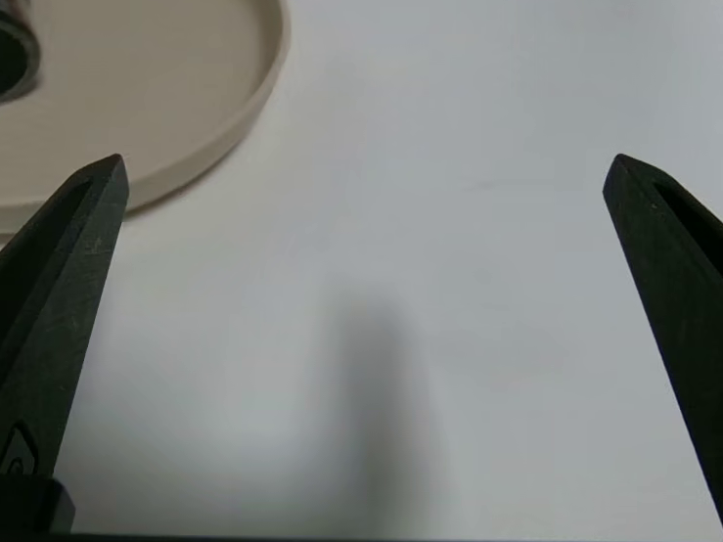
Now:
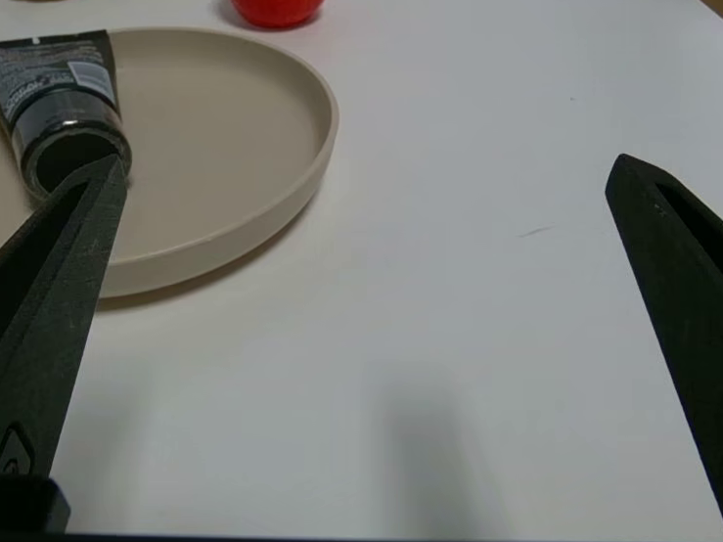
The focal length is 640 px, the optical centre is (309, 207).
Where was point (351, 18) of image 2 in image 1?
out of view
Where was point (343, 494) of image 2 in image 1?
[265, 477]
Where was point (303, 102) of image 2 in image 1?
[251, 4]
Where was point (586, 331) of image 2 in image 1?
[527, 302]
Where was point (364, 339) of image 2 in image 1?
[298, 298]
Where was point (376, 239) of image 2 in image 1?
[319, 178]
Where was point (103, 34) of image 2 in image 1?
out of view
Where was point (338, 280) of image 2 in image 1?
[275, 224]
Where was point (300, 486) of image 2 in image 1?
[220, 467]
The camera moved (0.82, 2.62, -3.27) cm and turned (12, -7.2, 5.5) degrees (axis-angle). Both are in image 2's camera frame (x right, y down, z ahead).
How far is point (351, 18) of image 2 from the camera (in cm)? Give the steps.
Same point in image 1: out of view, so can't triangulate
Depth ≈ 49.3 cm
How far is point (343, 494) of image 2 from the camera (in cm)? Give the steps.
Same point in image 1: (265, 477)
Lens distortion: small
Corrected for the turn = (265, 477) rotated by (-12, 7.2, -5.5) degrees = (382, 653)
Parallax in y = 653 − 494 = 159 px
Pixels from centre = 653 − 207 = 446 px
Depth = (focal length × move down − pixels from centre × move ahead) / parallax = (640 × 2.62 − 446 × (-3.27)) / 159 = (1676.8 − (-1458.42)) / 159 = 3135.22 / 159 = 19.7 cm
